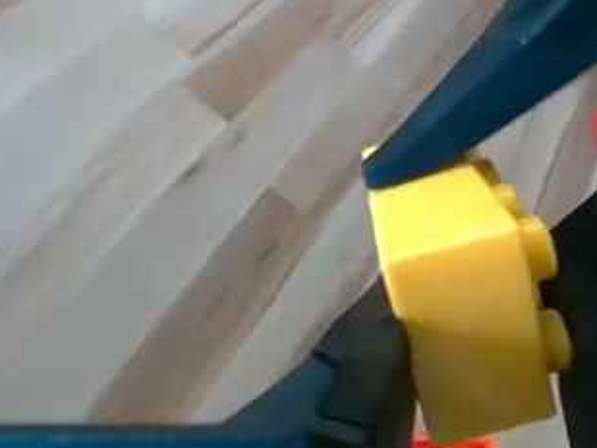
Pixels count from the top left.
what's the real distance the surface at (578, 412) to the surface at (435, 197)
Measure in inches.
1.5 inches
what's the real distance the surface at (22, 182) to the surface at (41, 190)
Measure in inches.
0.4 inches
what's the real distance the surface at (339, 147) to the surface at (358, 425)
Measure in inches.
15.2 inches
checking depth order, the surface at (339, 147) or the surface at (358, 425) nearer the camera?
the surface at (358, 425)
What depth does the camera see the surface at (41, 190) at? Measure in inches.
14.3 inches
